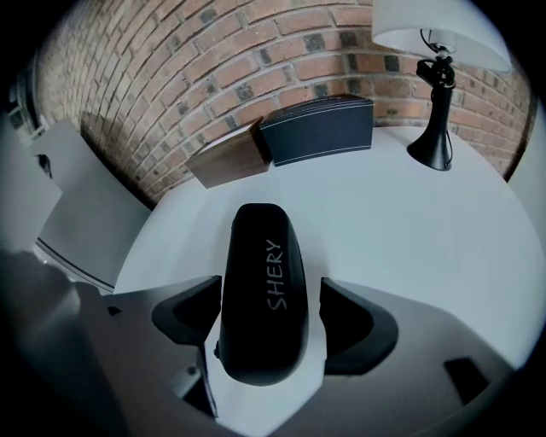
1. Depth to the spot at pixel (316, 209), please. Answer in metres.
Close to 0.176 meters.
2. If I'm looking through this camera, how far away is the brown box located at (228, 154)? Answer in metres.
The depth is 0.256 meters.
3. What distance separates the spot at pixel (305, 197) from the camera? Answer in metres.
0.196 meters.
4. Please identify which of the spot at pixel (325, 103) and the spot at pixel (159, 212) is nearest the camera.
It's the spot at pixel (325, 103).
